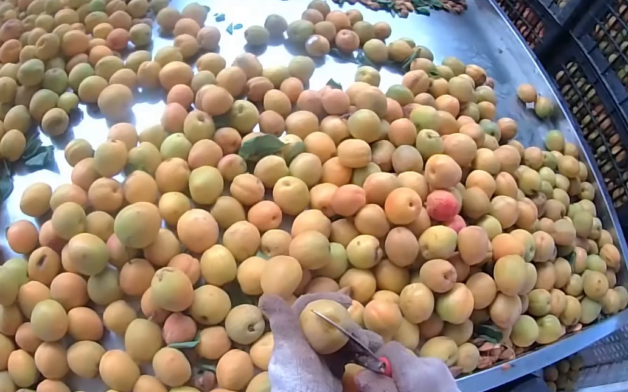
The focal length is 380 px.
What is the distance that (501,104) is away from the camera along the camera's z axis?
0.746 meters

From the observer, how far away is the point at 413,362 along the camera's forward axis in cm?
29.5

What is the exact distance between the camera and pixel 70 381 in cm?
34.2

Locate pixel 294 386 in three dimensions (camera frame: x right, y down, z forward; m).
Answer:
(-0.015, 0.154, 0.276)

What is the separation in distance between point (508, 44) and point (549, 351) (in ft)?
2.608

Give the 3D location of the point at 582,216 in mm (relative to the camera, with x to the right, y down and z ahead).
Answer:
(492, 22, 556)

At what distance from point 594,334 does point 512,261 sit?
0.280 meters

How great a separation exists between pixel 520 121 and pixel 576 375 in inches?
33.17

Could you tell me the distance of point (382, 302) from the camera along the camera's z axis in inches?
15.45

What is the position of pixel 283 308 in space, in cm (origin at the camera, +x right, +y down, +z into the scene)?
(-2.5, 9.5, 30.6)

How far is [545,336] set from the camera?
45.9 centimetres

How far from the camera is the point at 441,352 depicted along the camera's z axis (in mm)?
399

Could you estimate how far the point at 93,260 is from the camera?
0.354m

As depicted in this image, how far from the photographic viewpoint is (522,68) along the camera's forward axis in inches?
32.88

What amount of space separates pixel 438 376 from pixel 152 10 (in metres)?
0.804

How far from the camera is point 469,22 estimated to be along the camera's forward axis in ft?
3.000
